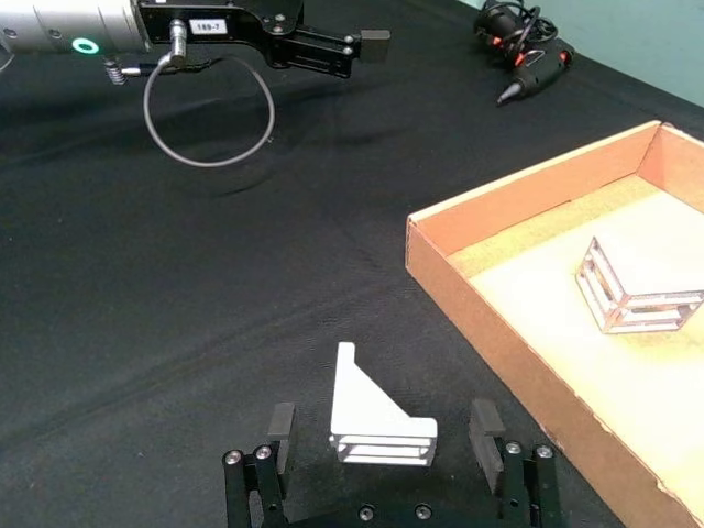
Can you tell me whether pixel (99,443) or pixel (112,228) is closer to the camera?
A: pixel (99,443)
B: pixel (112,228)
A
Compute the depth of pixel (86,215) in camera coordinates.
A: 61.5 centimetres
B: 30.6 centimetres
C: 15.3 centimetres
B
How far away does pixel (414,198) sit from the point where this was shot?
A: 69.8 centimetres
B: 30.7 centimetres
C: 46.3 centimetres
B
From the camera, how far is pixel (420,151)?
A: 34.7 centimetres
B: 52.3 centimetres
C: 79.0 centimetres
A
